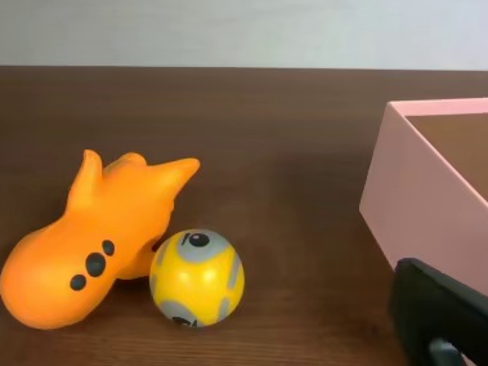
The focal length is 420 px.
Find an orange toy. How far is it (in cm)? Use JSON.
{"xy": [89, 250], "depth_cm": 24.9}
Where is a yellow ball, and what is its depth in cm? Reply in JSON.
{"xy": [196, 275], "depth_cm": 23.5}
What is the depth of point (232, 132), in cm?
46.4
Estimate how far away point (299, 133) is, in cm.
46.0
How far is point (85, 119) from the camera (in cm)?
48.8
